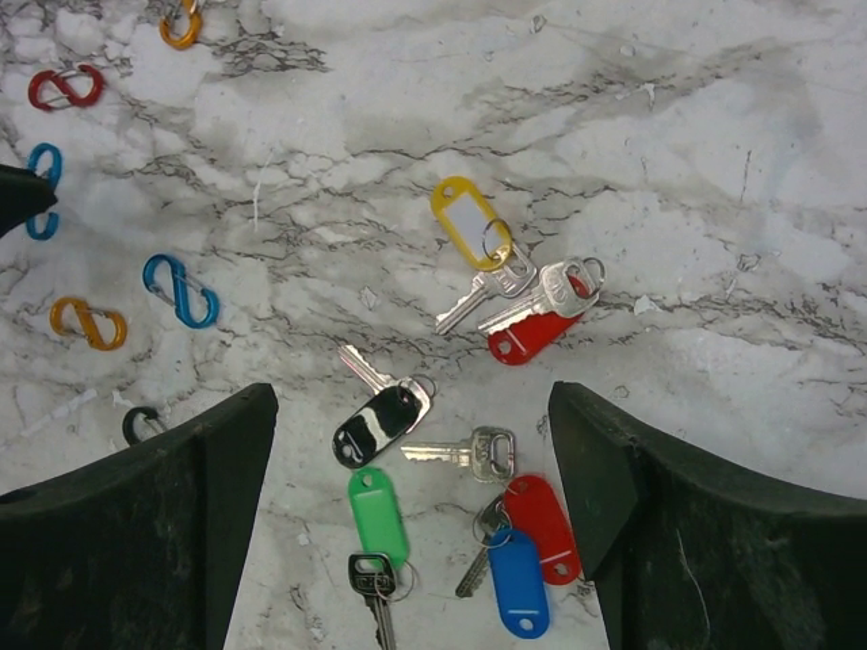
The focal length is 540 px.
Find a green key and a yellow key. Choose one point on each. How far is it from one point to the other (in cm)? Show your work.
Green key: at (377, 522), depth ≈ 24.8 cm
Yellow key: at (468, 217), depth ≈ 24.1 cm
Offset across the image ≈ 14.6 cm
Depth offset = 24.8 - 24.1 = 0.7 cm
Total distance = √(offset across the image² + depth offset²) = √(14.6² + 0.7²) = 14.6 cm
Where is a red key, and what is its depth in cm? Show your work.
Location: (531, 501)
Edge pixels: (517, 477), (569, 581)
Span in pixels = √((569 - 517)² + (581 - 477)²) = 116 px
Actual span ≈ 4.8 cm
Depth = focal length · actual span / span in pixels = 540 · 4.8 / 116 = 22.3 cm
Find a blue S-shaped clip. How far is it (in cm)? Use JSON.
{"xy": [182, 283], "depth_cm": 27.9}
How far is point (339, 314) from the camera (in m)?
0.258
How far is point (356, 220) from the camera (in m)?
0.257
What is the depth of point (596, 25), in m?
0.228
